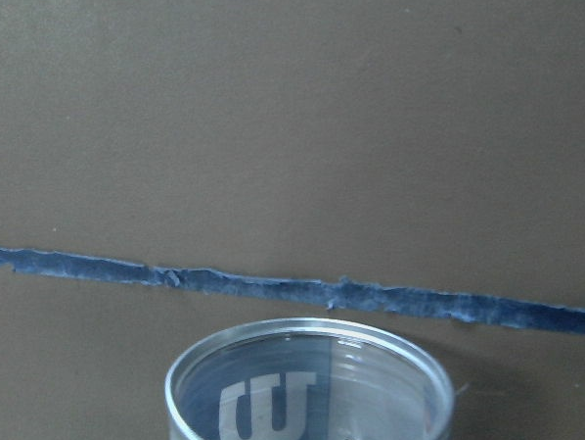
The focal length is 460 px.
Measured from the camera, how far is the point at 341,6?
5.56 inches

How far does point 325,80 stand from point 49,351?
0.145 metres

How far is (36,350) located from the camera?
177mm

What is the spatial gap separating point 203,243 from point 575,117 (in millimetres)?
125

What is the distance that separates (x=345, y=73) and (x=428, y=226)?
56 millimetres

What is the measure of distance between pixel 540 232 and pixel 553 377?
0.050m

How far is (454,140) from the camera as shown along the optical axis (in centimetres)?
14.3

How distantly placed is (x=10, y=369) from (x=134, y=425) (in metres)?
0.055

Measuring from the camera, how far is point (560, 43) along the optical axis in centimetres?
13.5

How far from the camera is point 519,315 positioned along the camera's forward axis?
14.9 centimetres

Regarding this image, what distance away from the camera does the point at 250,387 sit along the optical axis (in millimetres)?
153

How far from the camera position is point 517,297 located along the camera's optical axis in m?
0.148

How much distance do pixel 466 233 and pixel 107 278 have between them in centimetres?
12.7

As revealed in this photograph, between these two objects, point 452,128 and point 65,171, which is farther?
point 65,171

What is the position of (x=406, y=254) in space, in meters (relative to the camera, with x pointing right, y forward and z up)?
(0.038, 0.151, -0.011)

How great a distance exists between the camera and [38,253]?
0.170 metres

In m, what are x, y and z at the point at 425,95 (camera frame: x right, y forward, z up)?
(0.041, 0.142, 0.039)

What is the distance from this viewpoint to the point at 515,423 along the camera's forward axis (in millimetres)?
155

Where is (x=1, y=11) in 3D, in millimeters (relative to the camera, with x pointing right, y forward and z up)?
(-100, 156, 72)
